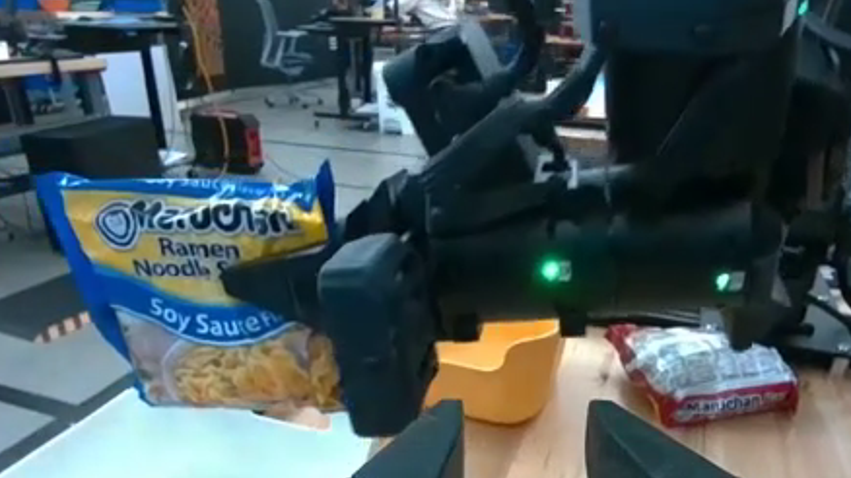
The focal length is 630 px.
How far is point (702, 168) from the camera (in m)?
0.19
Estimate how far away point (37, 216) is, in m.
3.29
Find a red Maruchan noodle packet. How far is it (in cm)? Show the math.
Location: (708, 383)
Edges: (629, 374), (798, 386)
Size in the image = sqrt((798 - 629)^2 + (386 - 374)^2) = 169 px
Real size ≈ 12.1 cm
Depth = focal length * real size / size in the image = 630 * 12.1 / 169 = 45.1 cm
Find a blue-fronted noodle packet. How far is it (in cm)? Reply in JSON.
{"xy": [154, 234], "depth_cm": 24.7}
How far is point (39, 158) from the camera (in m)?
2.82
